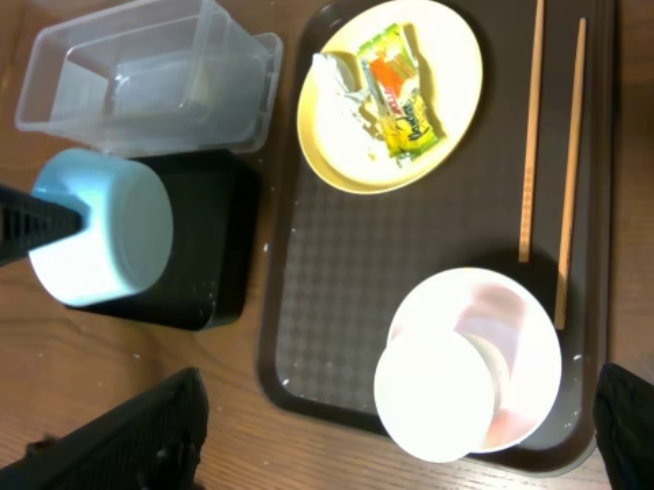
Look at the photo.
Calculate the tool-frame translation, excluding approach, that aligns the gripper with the chopstick seen at (581, 34). In centimeters, please.

14.3 centimetres right; 7.7 centimetres up

Calculate the tool-frame translation, excluding approach, that aligns the gripper with the plate seen at (442, 40). In centimeters, please.

4.2 centimetres right; 7.3 centimetres up

How far does the arm still need to advance before the fingertips are even with the plate seen at (442, 40), in centimeters?

About 35.2 centimetres

If we only count the gripper's forward direction, how far is the chopstick seen at (581, 34) from the fingertips, in centimeters?

About 30.1 centimetres

